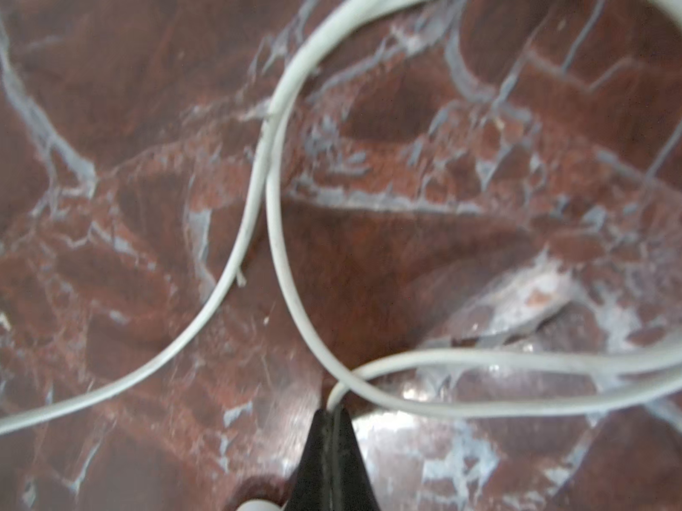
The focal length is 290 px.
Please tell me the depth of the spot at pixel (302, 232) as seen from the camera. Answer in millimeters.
About 87mm.
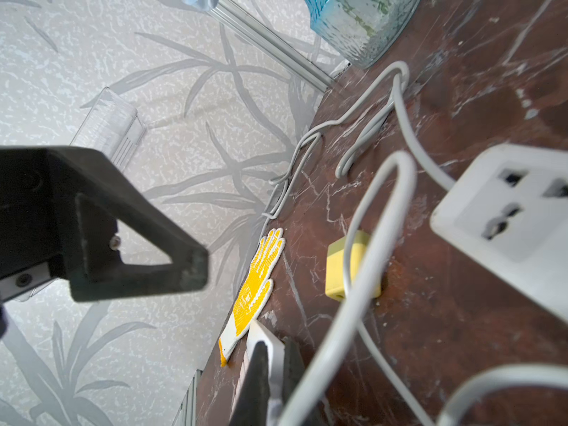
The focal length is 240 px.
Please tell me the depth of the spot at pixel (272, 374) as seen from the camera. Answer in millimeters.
About 85mm.
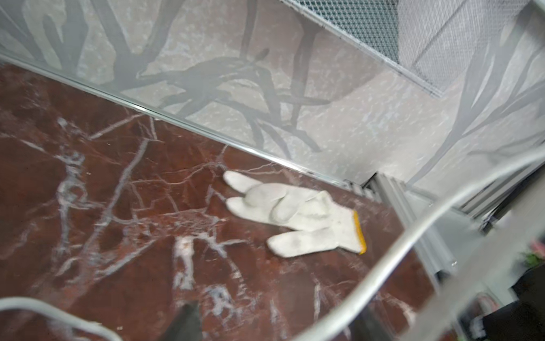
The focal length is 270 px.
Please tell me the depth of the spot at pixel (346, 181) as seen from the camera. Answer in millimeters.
About 552mm.
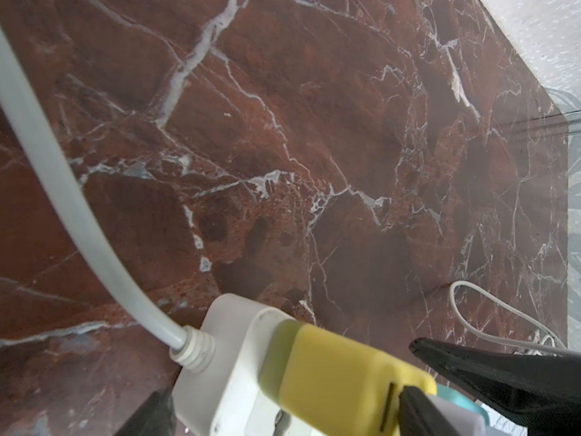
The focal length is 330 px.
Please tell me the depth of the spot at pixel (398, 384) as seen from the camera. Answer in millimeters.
About 99mm.
